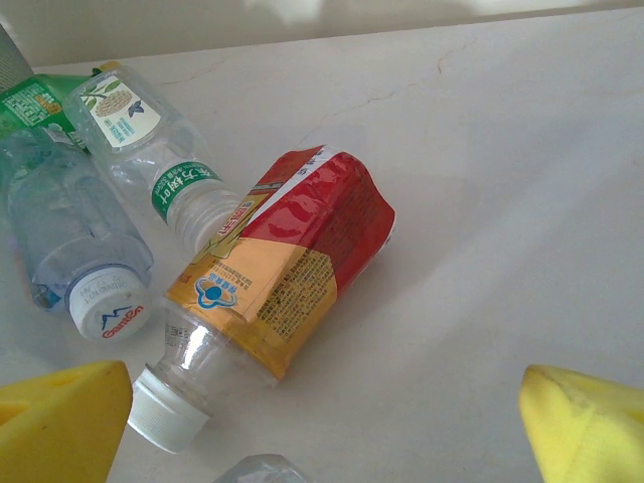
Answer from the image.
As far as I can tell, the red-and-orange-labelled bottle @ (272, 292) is 0.14 m from the camera.
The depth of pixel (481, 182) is 0.23 m.
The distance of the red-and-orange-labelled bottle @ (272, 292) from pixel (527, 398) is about 0.09 m.
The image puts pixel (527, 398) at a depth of 0.09 m.
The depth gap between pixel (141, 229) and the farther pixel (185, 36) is 0.20 m.
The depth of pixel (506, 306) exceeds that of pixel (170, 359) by 0.03 m.
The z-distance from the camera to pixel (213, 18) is 0.43 m.
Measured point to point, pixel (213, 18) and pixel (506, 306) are 0.42 m apart.
